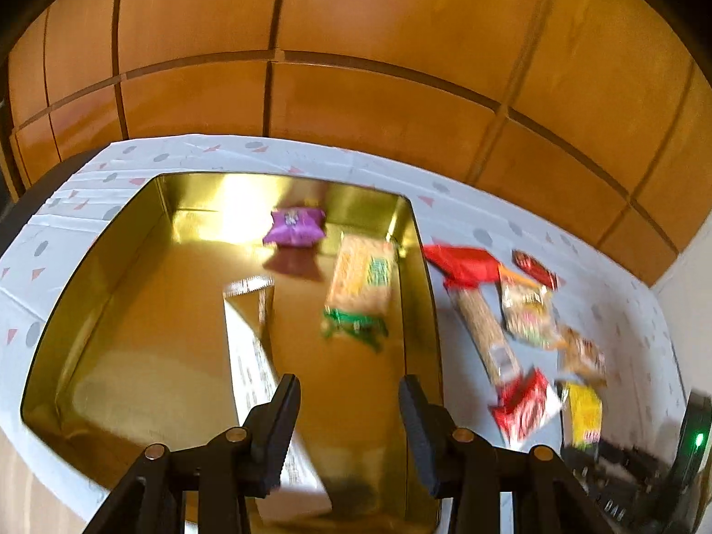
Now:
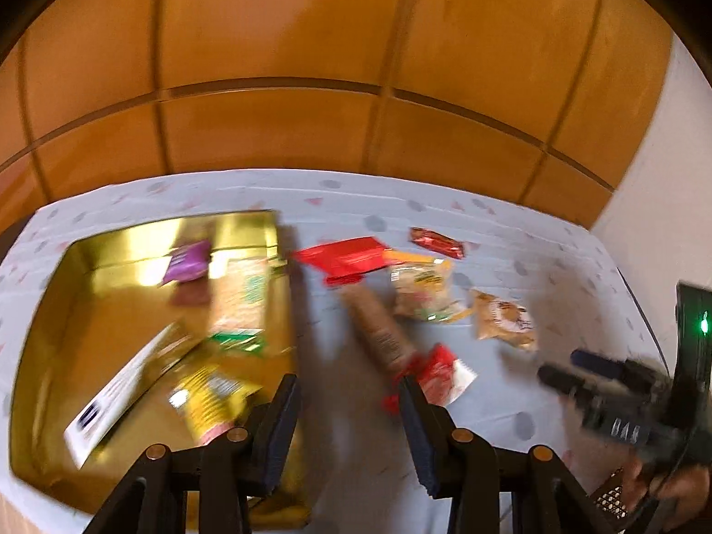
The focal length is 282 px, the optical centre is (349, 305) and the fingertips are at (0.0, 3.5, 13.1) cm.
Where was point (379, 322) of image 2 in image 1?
[496, 334]
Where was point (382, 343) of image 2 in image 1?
[499, 355]
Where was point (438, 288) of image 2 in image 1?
[541, 314]
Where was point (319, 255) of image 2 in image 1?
[439, 254]
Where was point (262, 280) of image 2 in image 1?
[387, 265]
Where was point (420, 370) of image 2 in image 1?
[524, 389]
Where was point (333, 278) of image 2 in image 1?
[453, 280]
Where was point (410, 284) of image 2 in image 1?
[519, 305]
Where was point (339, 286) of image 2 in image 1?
[457, 290]
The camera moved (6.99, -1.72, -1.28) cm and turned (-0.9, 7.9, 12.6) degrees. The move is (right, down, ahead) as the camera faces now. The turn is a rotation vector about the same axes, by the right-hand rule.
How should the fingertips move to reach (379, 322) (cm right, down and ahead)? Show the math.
Same point in image 1: (496, 334)
Lens distortion: too large to triangulate
Depth by eye ≈ 24.1 cm
Right of the camera = (x - centre x) * depth / focal length = (379 - 349) * 24.1 / 282 = 2.6 cm
Down from the camera = (y - centre y) * depth / focal length = (322 - 305) * 24.1 / 282 = 1.5 cm
Offset = (right, down, depth) - fingertips = (2.6, 1.5, 24.1) - (0.0, 3.5, 13.1) = (2.6, -2.0, 11.0) cm
Between the fingers? no
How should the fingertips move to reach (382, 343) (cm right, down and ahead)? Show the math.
Same point in image 1: (499, 355)
Lens distortion: too large to triangulate
Depth by eye ≈ 23.2 cm
Right of the camera = (x - centre x) * depth / focal length = (382 - 349) * 23.2 / 282 = 2.7 cm
Down from the camera = (y - centre y) * depth / focal length = (343 - 305) * 23.2 / 282 = 3.1 cm
Offset = (right, down, depth) - fingertips = (2.7, 3.1, 23.2) - (0.0, 3.5, 13.1) = (2.7, -0.4, 10.1) cm
Between the fingers? no
